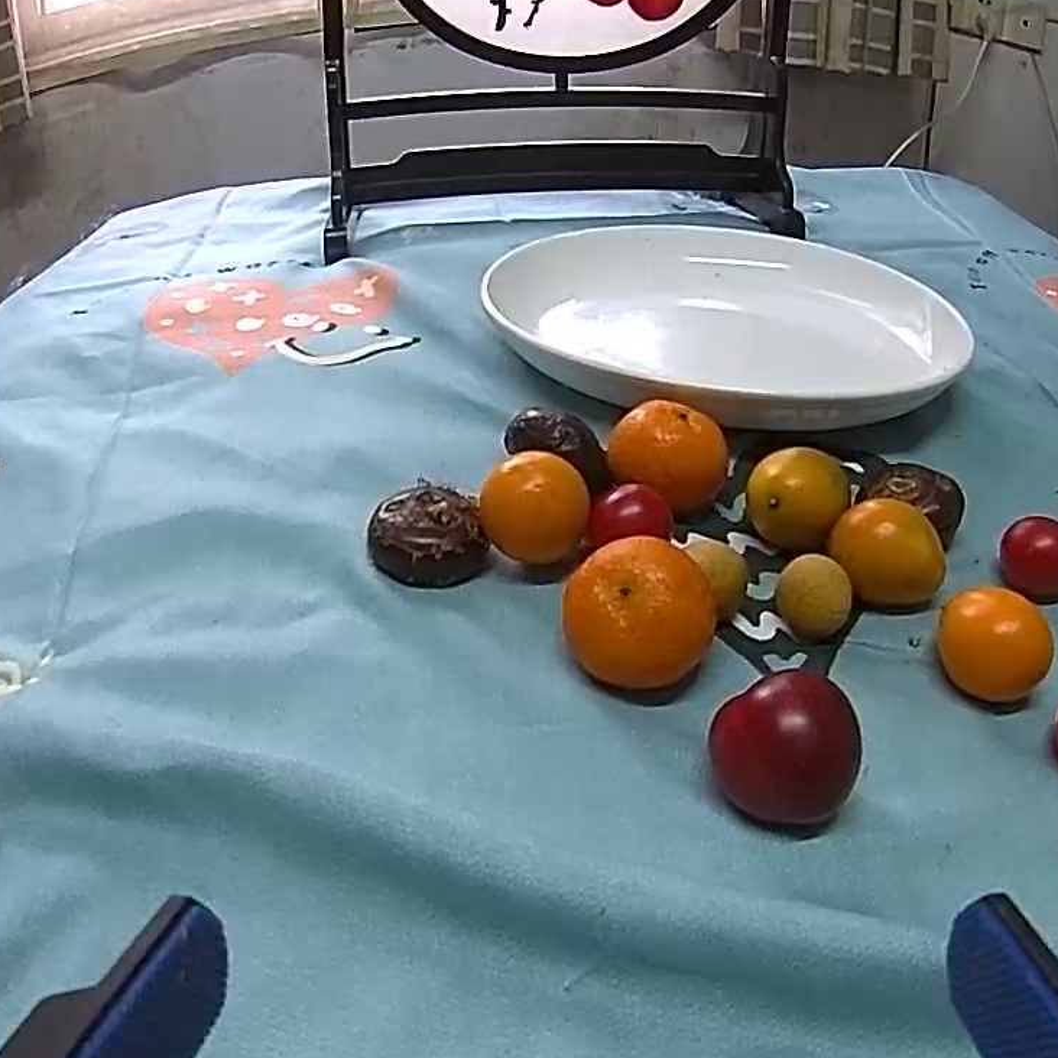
Operator: Which side of centre would the yellow fruit near (798, 489) appear on in a copy of this photo wrongly mirrored left-to-right twice, left or right?
Robot: Right.
Operator: A card covers exactly one half of the image, left or right. Which half must it be if the part of the large white plate near (749, 327) is showing?
Robot: Left.
